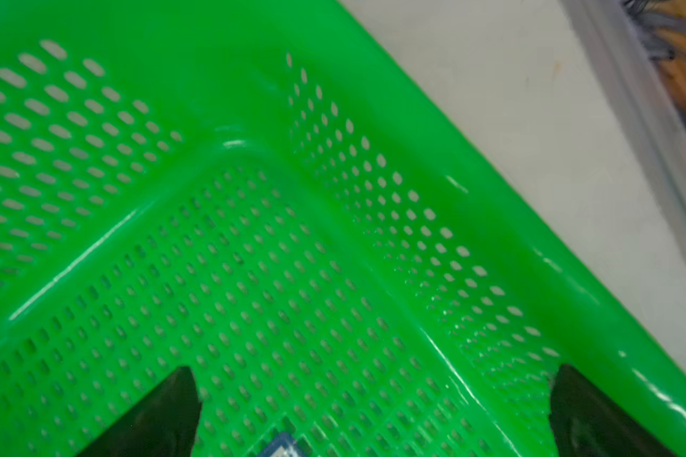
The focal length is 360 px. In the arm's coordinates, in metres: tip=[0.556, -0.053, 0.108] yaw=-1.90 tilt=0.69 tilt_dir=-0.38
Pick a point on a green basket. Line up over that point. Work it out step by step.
Green basket: at (171, 179)
Spot straight below the gripper: (362, 331)
Error right in the picture ≈ -0.093 m
Error up in the picture ≈ 0.068 m
Picture right, in the arm's axes = (cos(yaw), sin(yaw)) = (cos(-1.90), sin(-1.90)) = (-0.323, -0.946)
Picture up, in the arm's axes = (-sin(yaw), cos(yaw)) = (0.946, -0.323)
Move = error right * picture right + error up * picture up = -0.093 * (-0.323, -0.946) + 0.068 * (0.946, -0.323) = (0.094, 0.066) m
Goal = tip + move = (0.556, -0.053) + (0.094, 0.066) = (0.650, 0.013) m
Distance to move = sqrt(0.094^2 + 0.066^2) = 0.115 m
Lined up before moving (within 0.02 m)? 0.115 >= 0.02, so no
